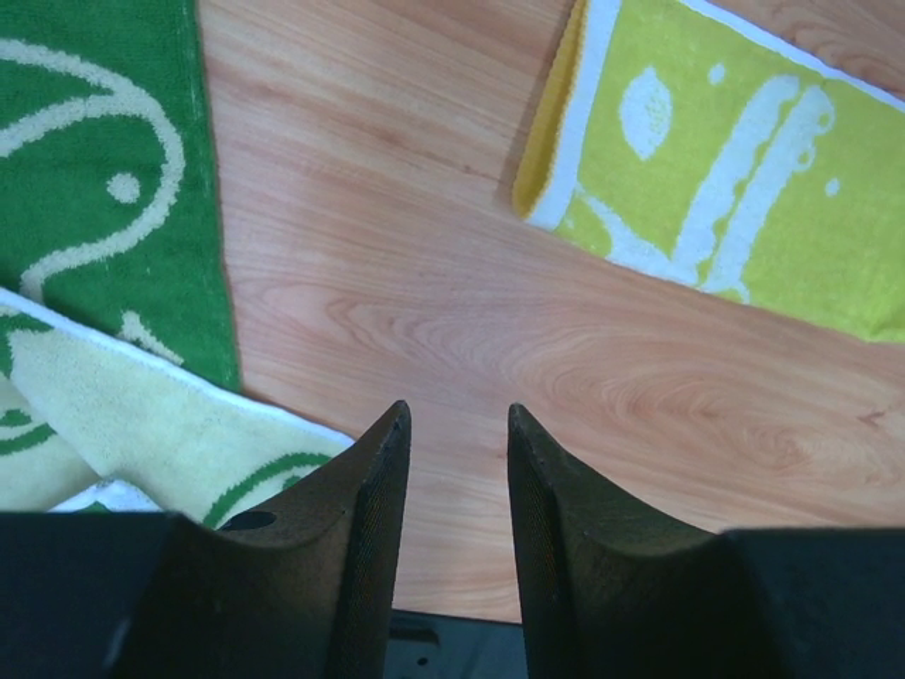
### How far is the yellow-green towel @ (699, 154) in front of your fingers, counting only the gripper's forward direction?
17.2 centimetres.

### Which way to the yellow-green towel @ (699, 154) from the tool tip, left or right?
Right.

